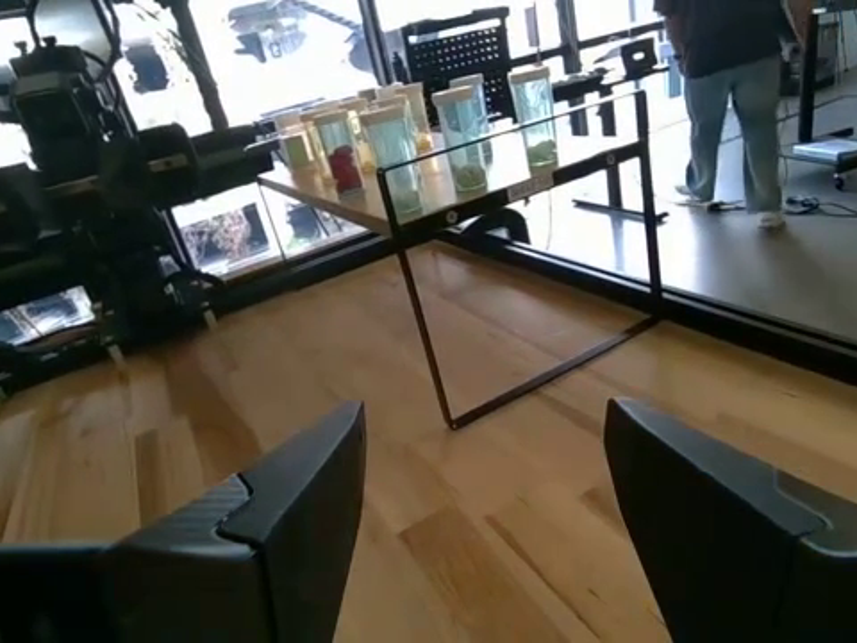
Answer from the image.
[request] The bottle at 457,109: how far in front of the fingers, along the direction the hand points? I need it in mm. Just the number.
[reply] 301
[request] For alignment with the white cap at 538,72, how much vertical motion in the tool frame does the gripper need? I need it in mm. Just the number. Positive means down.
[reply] -75
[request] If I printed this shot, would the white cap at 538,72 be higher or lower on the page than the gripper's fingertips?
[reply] higher
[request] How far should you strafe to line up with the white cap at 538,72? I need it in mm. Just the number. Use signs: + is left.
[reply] -52
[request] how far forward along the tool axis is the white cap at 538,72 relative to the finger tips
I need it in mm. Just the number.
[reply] 306
